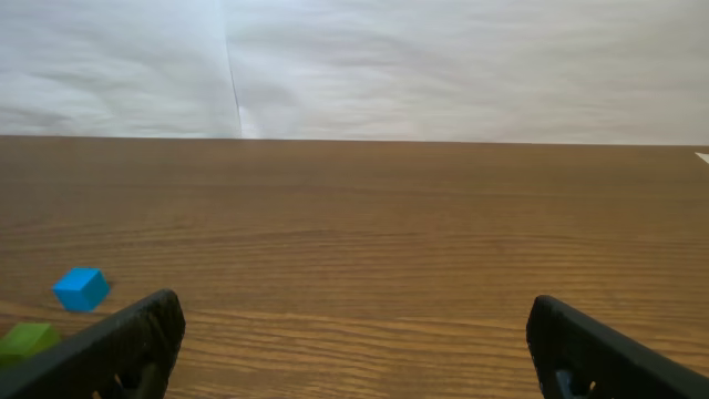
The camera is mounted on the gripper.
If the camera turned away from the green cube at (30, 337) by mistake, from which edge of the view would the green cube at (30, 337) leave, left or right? left
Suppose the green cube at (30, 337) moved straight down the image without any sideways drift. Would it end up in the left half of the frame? yes
